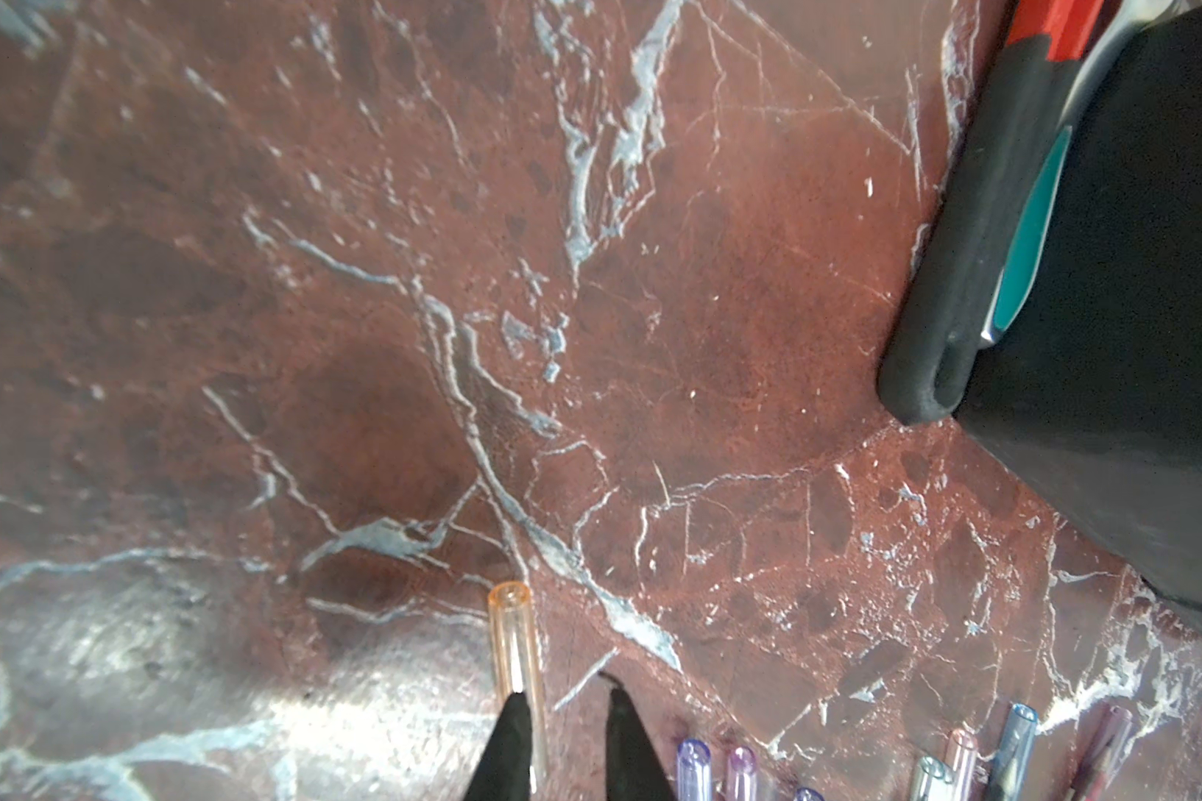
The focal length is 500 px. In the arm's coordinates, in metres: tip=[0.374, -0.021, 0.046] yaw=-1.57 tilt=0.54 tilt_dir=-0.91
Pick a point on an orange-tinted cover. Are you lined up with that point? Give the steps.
Orange-tinted cover: pixel (513, 641)
Spot straight below the gripper: (522, 643)
Offset right in the picture ≈ -0.002 m
Offset up in the picture ≈ 0.001 m
Picture right, in the arm's axes = (cos(yaw), sin(yaw)) = (cos(-1.57), sin(-1.57)) = (0.001, -1.000)
Picture up, in the arm's axes = (-sin(yaw), cos(yaw)) = (1.000, 0.001)
Move = offset right × picture right + offset up × picture up = -0.002 × (0.001, -1.000) + 0.001 × (1.000, 0.001) = (0.001, 0.002) m
New position = tip + move = (0.374, -0.021) + (0.001, 0.002) = (0.375, -0.019) m
Length of the move = √(0.001² + 0.002²) = 0.002 m
Lined up (within 0.02 m)? 0.002 < 0.02, so yes
